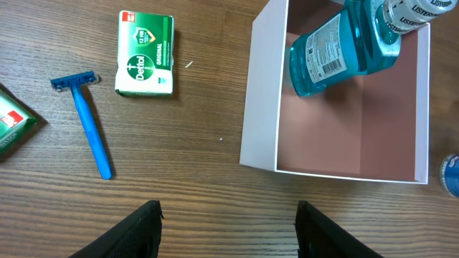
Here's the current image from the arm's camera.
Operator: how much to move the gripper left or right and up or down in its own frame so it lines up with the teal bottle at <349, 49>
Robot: 11.6 cm right; 4.4 cm up.
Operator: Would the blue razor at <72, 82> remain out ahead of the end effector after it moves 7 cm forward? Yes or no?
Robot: Yes.
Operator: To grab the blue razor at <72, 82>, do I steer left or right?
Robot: Left.
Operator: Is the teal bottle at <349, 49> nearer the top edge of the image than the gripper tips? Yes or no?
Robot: Yes.
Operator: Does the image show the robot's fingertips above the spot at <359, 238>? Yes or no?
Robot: Yes.
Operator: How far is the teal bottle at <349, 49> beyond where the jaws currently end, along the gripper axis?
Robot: 16.4 cm.
